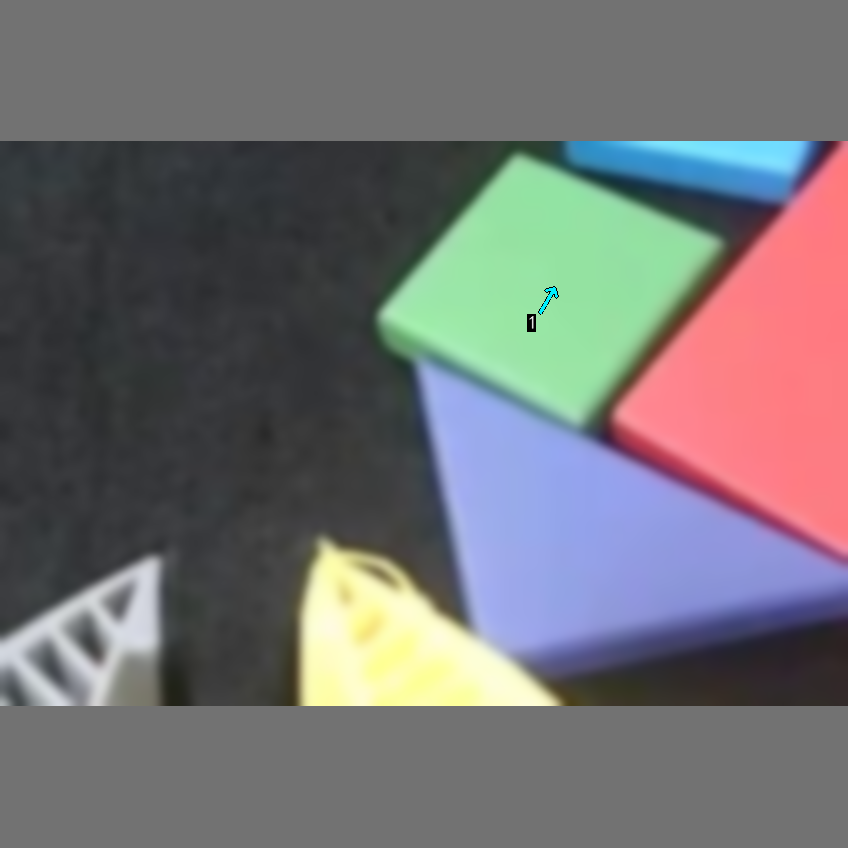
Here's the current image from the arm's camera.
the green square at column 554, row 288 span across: 1.3 inches
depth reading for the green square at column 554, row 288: 8.0 inches
